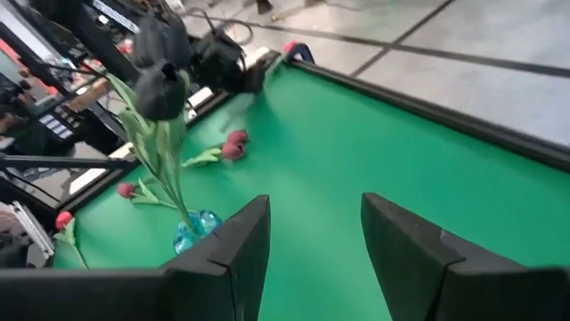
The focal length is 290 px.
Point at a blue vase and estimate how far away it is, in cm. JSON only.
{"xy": [205, 219], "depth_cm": 40.2}
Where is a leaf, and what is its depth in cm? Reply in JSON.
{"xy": [147, 193], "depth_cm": 65.8}
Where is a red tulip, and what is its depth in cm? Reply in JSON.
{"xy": [64, 218], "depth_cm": 69.9}
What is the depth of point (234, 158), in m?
0.589
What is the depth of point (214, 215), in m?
0.413
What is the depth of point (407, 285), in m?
0.074
